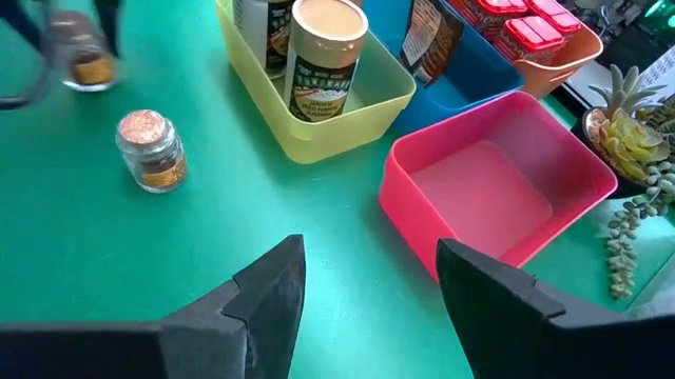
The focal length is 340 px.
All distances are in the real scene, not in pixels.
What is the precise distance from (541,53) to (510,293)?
1.275 feet

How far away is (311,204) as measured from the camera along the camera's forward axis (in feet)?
0.98

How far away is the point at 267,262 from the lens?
85 millimetres

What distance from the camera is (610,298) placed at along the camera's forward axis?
31.8 centimetres

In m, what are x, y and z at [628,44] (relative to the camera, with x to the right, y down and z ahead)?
(1.948, -0.992, 2.325)

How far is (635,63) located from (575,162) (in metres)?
2.79

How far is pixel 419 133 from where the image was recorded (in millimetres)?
275

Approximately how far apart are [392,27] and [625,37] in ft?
9.16

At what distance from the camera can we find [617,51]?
237.0 centimetres

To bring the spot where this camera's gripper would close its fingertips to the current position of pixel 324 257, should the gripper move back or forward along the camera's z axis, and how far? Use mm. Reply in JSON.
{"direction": "forward", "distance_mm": 169}

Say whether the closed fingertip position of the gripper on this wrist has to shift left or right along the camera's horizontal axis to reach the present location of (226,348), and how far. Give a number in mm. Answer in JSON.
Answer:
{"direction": "left", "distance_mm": 27}

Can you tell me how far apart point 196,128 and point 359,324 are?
223 mm

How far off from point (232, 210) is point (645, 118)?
0.41 metres

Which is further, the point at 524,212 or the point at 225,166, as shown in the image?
the point at 524,212

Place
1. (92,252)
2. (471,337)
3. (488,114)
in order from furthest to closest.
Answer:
(488,114)
(92,252)
(471,337)

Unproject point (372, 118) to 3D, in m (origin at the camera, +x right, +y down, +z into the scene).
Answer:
(0.027, -0.063, 0.301)

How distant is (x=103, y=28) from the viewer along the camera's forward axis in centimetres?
28.3

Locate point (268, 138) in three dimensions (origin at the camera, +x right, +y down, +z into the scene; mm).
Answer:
(-69, -49, 327)

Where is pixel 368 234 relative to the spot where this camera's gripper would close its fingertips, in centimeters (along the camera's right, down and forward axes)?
(1.3, 1.9, 18.8)

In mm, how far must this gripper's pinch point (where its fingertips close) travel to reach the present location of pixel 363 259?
179

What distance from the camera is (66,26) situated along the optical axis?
0.27 metres

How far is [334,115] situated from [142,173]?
16.3cm

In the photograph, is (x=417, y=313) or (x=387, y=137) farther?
(x=387, y=137)

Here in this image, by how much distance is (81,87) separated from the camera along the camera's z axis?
0.30 meters

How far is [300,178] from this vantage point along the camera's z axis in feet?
1.02

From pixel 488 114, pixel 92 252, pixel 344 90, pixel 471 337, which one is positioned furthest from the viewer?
pixel 488 114

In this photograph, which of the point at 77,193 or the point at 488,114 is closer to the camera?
the point at 77,193
